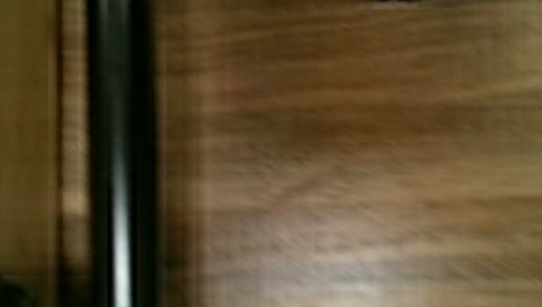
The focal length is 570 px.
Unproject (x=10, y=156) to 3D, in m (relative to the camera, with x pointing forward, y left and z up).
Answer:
(0.214, 0.096, -0.001)

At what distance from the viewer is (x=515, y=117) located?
24.1 centimetres

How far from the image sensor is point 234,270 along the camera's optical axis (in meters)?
0.244

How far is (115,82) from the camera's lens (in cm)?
18.4

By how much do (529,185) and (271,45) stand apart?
0.126m

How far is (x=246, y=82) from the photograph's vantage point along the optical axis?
0.829ft

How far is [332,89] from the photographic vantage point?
0.249 m

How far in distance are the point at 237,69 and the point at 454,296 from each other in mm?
133

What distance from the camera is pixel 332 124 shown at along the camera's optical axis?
247 mm

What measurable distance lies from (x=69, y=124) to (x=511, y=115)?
0.193m

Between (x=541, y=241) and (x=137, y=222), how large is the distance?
0.162 metres

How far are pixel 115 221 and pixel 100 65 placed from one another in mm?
50

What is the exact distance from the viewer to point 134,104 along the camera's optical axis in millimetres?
185

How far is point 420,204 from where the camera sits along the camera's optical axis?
0.788ft

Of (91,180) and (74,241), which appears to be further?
(74,241)

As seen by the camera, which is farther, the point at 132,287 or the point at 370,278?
the point at 370,278

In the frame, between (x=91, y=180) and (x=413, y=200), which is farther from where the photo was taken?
(x=413, y=200)

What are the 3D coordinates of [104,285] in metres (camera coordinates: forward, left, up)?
(0.175, 0.050, -0.040)

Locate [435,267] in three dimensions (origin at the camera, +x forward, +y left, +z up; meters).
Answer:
(0.237, -0.068, -0.047)

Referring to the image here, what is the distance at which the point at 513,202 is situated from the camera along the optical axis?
237 mm

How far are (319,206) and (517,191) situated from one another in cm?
8.3
